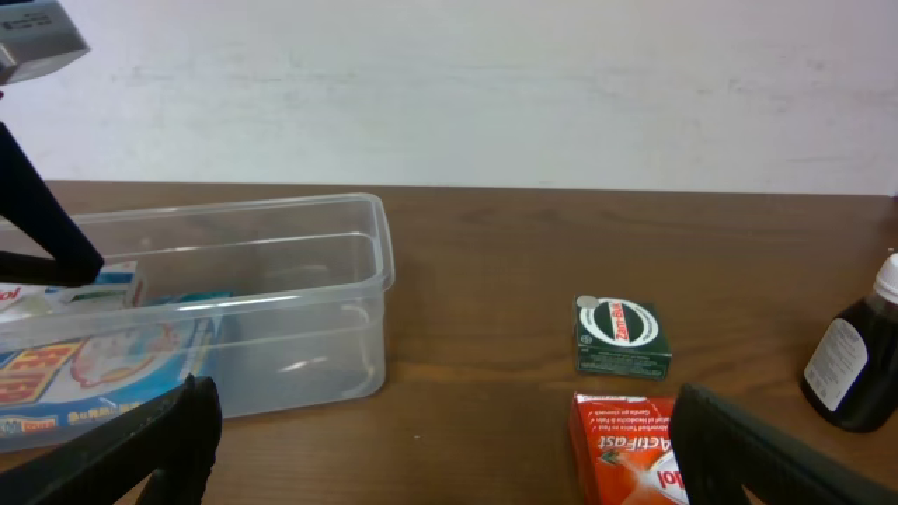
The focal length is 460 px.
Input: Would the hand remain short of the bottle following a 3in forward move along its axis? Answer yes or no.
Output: Yes.
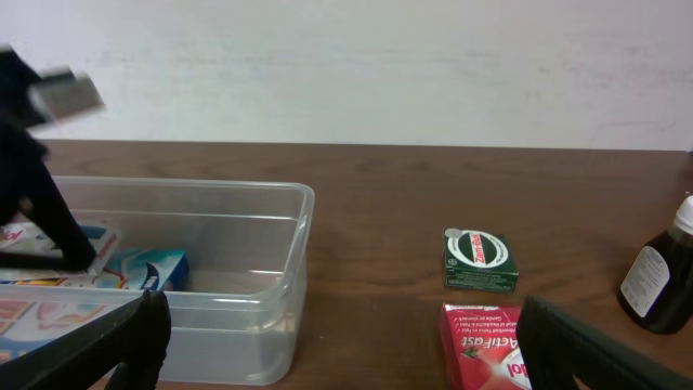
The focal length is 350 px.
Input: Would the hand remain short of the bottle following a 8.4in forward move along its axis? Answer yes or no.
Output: No.
